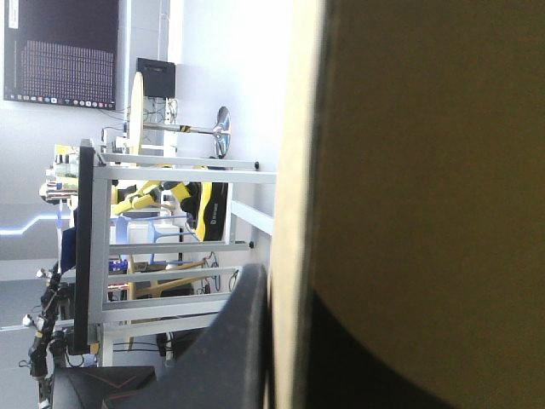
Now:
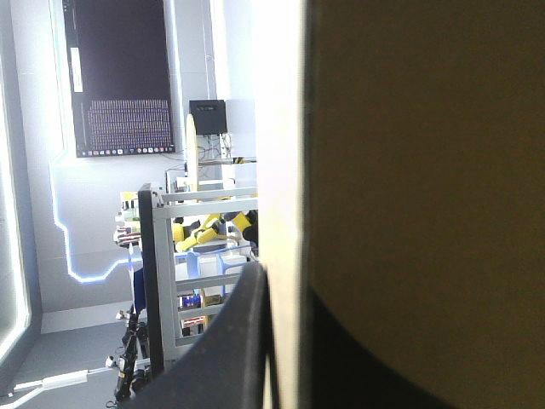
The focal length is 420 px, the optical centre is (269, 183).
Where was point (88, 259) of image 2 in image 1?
[5, 210]
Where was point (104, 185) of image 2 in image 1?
[31, 134]
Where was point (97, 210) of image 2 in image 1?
[21, 160]
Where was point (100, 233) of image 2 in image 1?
[23, 185]
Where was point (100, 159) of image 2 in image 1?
[31, 106]
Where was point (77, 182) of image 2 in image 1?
[1, 127]
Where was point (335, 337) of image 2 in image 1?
on the gripper
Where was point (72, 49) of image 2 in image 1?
out of view
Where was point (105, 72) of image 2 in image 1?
[46, 11]
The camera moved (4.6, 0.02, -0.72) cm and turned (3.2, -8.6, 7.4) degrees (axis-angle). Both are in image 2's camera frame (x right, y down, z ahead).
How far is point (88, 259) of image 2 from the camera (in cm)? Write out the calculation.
Same point in image 1: (5, 210)
Lens distortion: small
Without the rotation = (5, 210) rotated by (-3.2, 8.6, -7.4) degrees = (91, 258)
Parallax in x = 91 − 88 = 3 px, too small to triangulate
Depth by eye ≈ 472.1 cm
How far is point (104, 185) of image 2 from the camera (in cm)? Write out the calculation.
Same point in image 1: (31, 134)
Lens distortion: small
Without the rotation = (31, 134) rotated by (-3.2, 8.6, -7.4) degrees = (106, 185)
Parallax in x = 106 − 104 = 2 px, too small to triangulate
Depth by eye ≈ 462.3 cm
